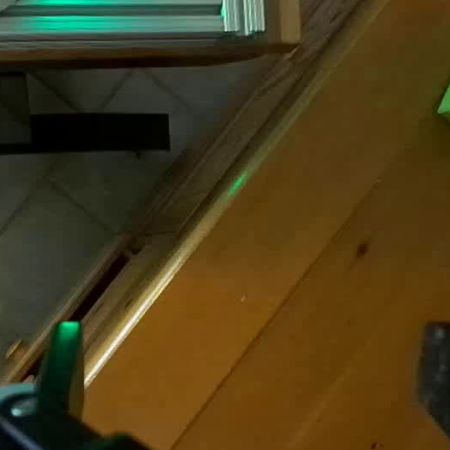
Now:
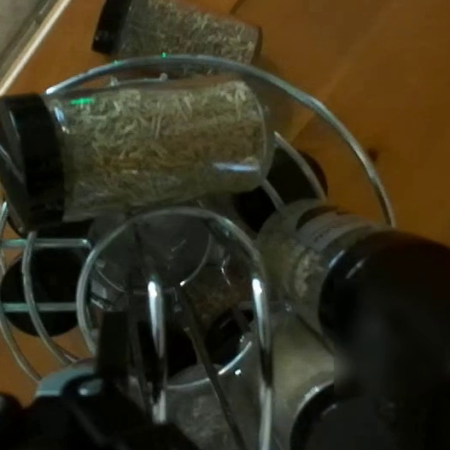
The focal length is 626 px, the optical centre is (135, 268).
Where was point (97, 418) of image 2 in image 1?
on the gripper
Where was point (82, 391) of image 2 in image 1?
on the gripper
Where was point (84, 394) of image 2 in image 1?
on the gripper
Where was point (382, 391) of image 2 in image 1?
on the gripper
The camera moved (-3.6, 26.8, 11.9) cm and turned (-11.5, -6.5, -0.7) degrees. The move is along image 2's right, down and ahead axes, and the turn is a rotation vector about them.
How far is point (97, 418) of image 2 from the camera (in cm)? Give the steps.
Same point in image 1: it moves with the camera, so can't triangulate
Estimated depth: about 11.1 cm
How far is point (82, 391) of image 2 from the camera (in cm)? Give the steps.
Same point in image 1: it moves with the camera, so can't triangulate
Estimated depth: about 12.0 cm
